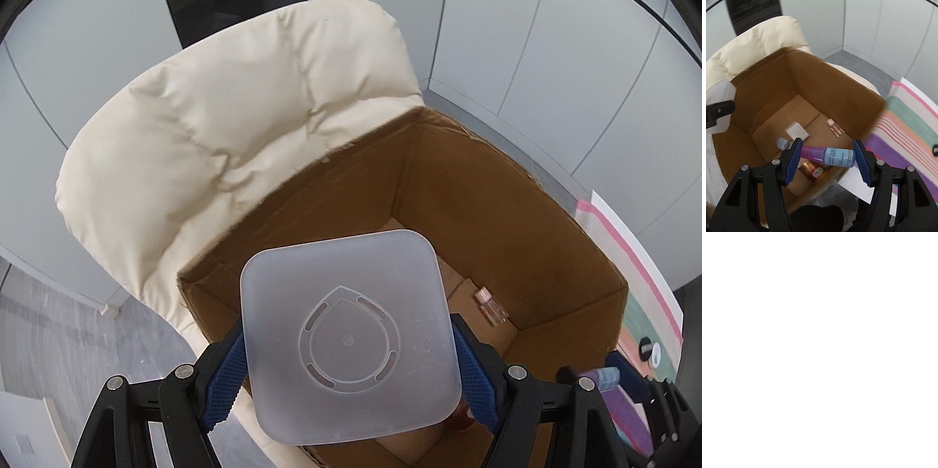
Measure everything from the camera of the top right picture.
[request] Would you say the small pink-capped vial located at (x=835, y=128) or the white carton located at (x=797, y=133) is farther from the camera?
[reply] It would be the small pink-capped vial.
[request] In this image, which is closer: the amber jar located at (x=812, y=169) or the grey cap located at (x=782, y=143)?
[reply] The amber jar, I think.
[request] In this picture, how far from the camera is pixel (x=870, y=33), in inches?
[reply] Maybe 33.1 inches.
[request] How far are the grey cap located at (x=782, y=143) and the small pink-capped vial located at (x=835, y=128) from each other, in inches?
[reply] It comes to 6.9 inches.
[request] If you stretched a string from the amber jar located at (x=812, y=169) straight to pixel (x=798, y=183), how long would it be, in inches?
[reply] Best guess: 3.3 inches.
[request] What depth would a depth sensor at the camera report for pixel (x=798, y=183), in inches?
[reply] It's about 11.1 inches away.
